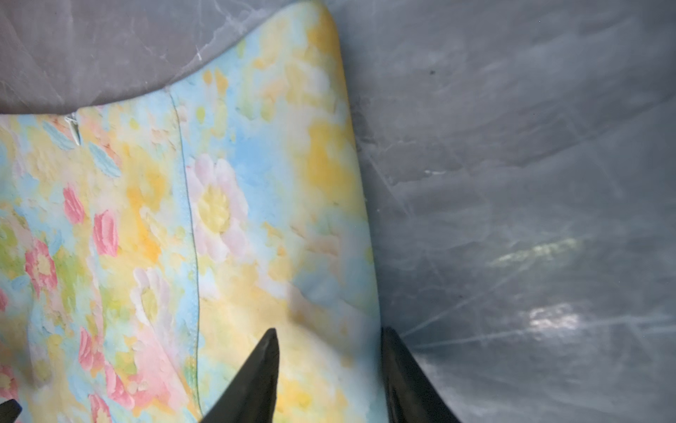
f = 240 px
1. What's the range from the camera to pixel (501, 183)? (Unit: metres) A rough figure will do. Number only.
0.08
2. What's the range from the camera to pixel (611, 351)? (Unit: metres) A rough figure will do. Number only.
0.07
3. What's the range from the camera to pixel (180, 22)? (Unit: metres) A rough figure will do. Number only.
0.12
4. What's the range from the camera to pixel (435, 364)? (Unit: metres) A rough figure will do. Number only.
0.09
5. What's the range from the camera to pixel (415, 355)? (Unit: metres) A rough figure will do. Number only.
0.10
